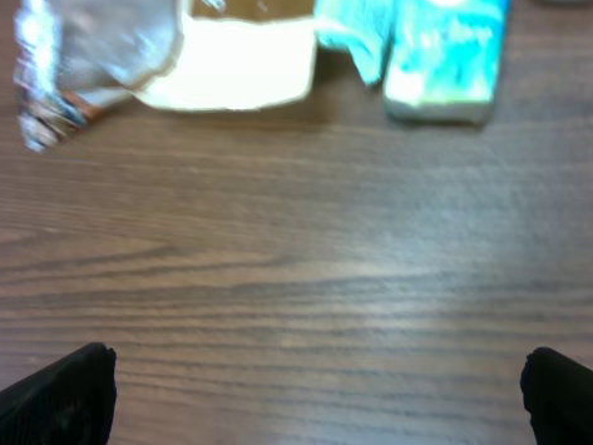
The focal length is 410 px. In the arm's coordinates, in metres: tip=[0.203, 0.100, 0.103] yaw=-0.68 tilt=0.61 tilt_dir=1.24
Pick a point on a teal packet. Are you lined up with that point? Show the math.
Teal packet: pixel (443, 69)
Spot straight below the gripper: (384, 318)
Offset right in the image ≈ 0.031 m
Offset up in the image ≈ 0.115 m
Image right, in the arm's axes = (cos(yaw), sin(yaw)) = (cos(-0.68), sin(-0.68)) = (0.778, -0.629)
Image up, in the arm's axes = (-sin(yaw), cos(yaw)) = (0.629, 0.778)
Move = offset right × image right + offset up × image up = 0.031 × (0.778, -0.629) + 0.115 × (0.629, 0.778) = (0.096, 0.070) m
New position = tip + move = (0.203, 0.100) + (0.096, 0.070) = (0.299, 0.170) m
Length of the move = √(0.096² + 0.070²) = 0.119 m
Lined up (within 0.02 m)? 0.119 ≥ 0.02, so no
